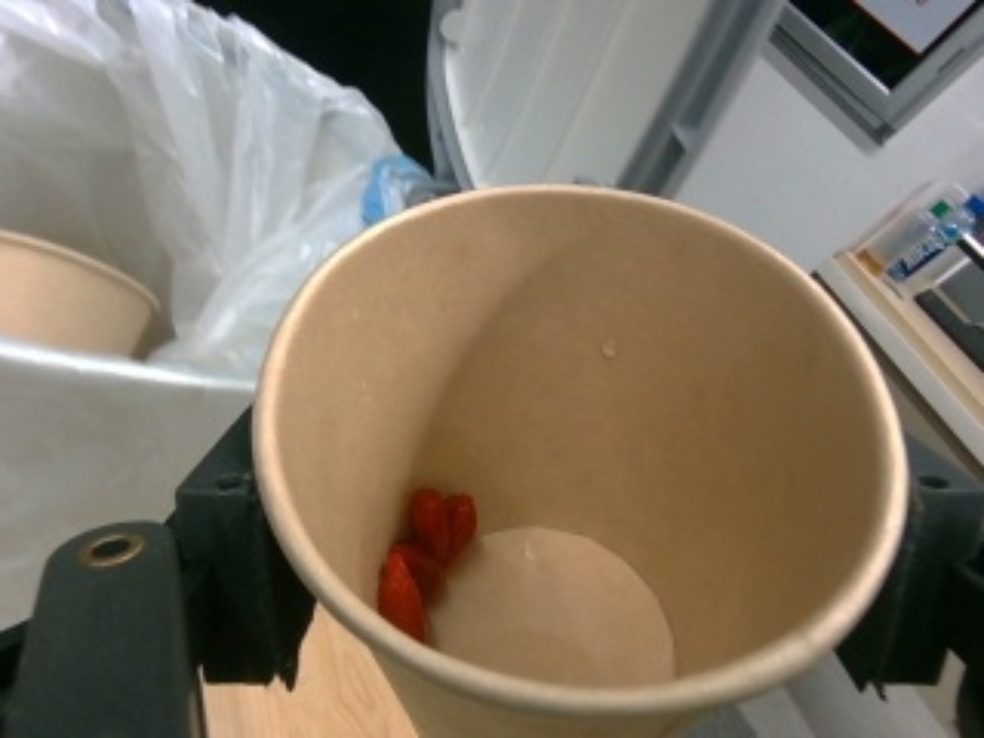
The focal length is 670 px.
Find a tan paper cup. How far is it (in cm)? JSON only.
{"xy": [558, 352], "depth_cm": 12.2}
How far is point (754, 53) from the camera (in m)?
0.13
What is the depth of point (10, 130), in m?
0.24
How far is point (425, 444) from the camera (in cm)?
13.1
